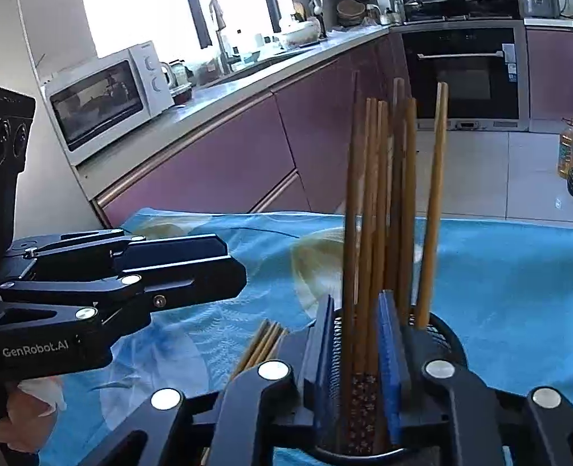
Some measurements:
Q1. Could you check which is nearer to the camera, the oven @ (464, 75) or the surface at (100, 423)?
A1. The surface at (100, 423).

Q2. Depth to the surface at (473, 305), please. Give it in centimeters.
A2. Approximately 25.3 cm.

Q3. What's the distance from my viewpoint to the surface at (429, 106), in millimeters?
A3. Approximately 2211 mm.

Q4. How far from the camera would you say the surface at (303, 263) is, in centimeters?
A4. Approximately 36.7 cm.

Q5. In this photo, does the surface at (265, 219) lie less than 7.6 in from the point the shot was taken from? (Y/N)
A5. N.

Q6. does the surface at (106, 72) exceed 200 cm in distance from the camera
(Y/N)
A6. N.

